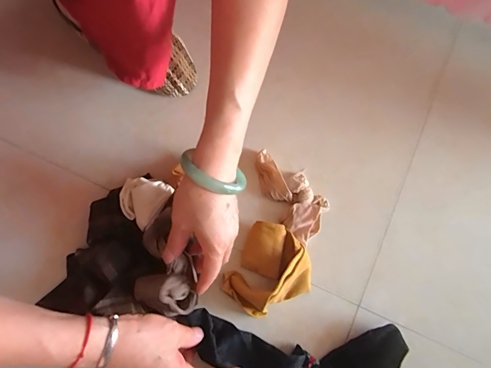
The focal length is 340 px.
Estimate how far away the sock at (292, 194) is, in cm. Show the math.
Edge pixels: (258, 152), (319, 231)
Actual span ≈ 13.1 cm
Apparent span = √((319 − 258)² + (231 − 152)²) = 100 px
Depth = focal length × actual span / apparent span = 340 × 13.1 / 100 = 44.5 cm
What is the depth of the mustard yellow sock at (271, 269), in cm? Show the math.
Edge pixels: (298, 240), (239, 304)
Actual span ≈ 10.6 cm
Apparent span = √((298 − 239)² + (304 − 240)²) = 87 px
Depth = focal length × actual span / apparent span = 340 × 10.6 / 87 = 41.4 cm
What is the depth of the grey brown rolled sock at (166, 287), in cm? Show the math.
Edge pixels: (133, 293), (197, 293)
Actual span ≈ 7.2 cm
Apparent span = 197 − 133 = 64 px
Depth = focal length × actual span / apparent span = 340 × 7.2 / 64 = 38.2 cm
